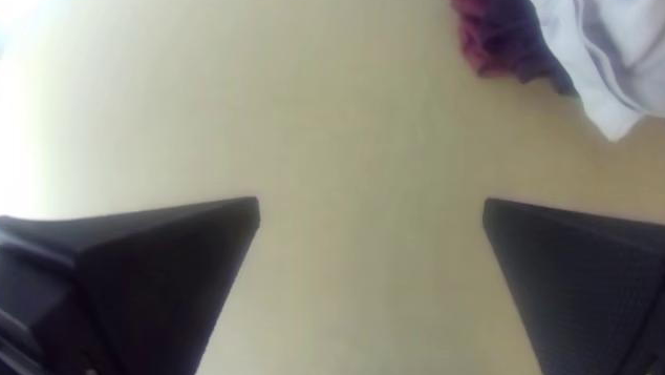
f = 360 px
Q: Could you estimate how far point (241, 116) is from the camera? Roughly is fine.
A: 32cm
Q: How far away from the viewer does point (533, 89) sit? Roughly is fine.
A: 26cm
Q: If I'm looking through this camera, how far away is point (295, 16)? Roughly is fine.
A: 34cm
